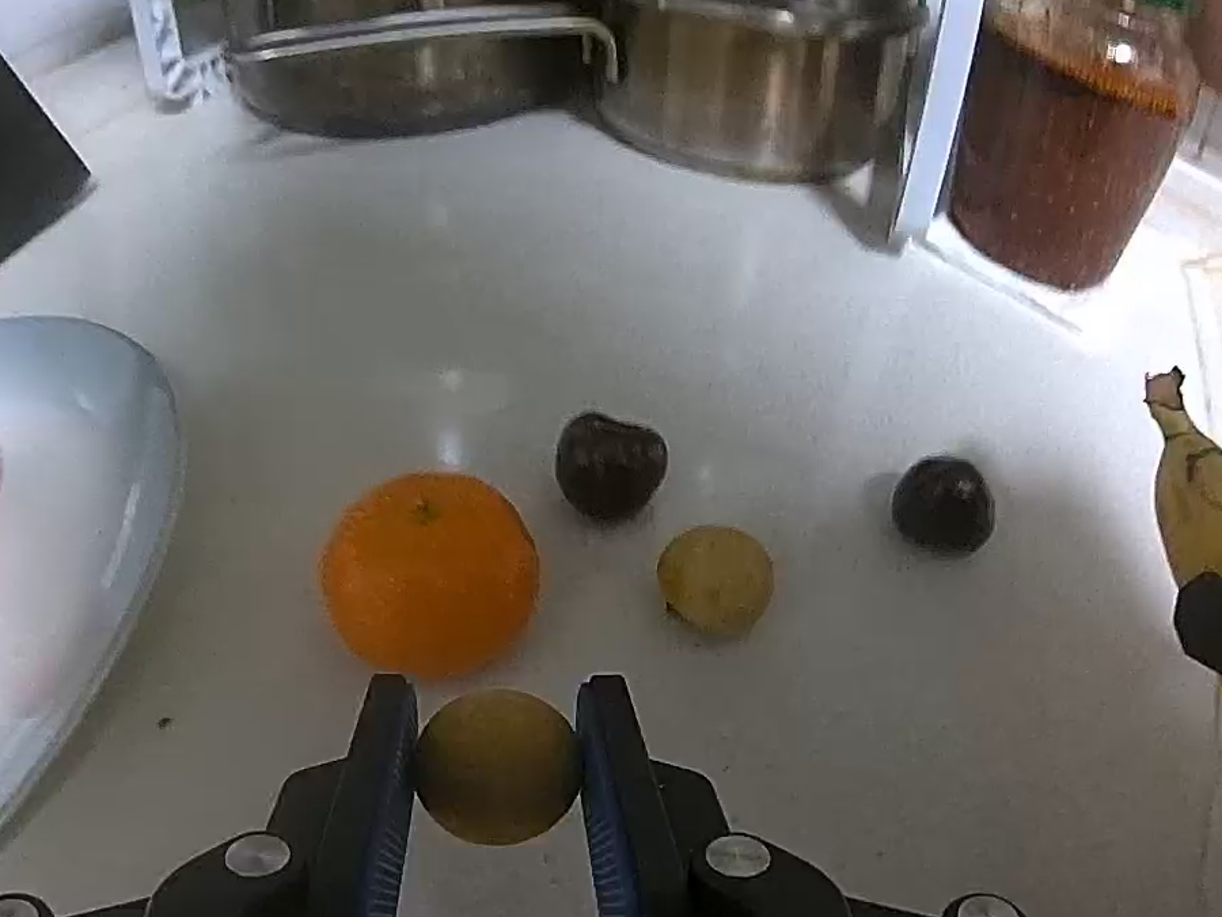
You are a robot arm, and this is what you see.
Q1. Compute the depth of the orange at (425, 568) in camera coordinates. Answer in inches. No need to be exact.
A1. 7 in.

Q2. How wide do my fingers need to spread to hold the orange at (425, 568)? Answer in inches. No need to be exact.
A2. 2 in.

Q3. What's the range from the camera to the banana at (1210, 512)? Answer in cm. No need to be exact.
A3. 13 cm.

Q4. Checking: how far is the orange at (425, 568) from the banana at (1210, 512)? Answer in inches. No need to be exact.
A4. 7 in.

